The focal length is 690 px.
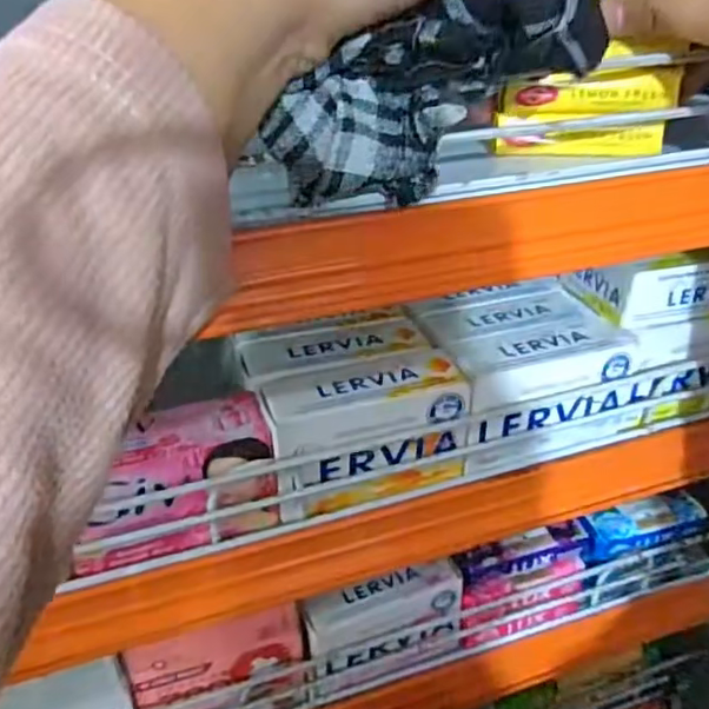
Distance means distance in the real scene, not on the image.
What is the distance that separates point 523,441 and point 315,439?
0.377 ft

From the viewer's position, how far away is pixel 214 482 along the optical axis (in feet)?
0.995

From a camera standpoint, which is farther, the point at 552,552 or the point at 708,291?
the point at 552,552

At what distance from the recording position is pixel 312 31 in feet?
0.693

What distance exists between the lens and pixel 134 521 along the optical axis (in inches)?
11.76

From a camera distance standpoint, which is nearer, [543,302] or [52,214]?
[52,214]

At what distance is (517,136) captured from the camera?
310 mm

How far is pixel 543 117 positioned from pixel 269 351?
167 mm

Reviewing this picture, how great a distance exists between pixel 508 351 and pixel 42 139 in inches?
9.65

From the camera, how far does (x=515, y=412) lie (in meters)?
0.344

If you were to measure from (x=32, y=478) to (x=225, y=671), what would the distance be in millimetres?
282

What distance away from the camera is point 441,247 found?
0.276 metres

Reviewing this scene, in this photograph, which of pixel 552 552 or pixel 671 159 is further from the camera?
pixel 552 552

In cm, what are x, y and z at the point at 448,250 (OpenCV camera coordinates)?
(3.7, -4.2, 27.7)

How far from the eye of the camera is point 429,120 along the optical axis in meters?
0.233

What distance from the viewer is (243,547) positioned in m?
0.334

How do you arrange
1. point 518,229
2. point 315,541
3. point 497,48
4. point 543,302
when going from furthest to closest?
1. point 543,302
2. point 315,541
3. point 518,229
4. point 497,48

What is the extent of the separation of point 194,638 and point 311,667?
74mm

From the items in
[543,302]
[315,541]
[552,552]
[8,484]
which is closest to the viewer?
[8,484]

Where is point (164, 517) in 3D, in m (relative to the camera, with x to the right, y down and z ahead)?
(-0.083, 0.071, 0.302)

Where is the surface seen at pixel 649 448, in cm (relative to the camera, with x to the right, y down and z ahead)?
(16.6, 5.3, 39.0)

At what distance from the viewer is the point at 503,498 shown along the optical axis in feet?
1.223
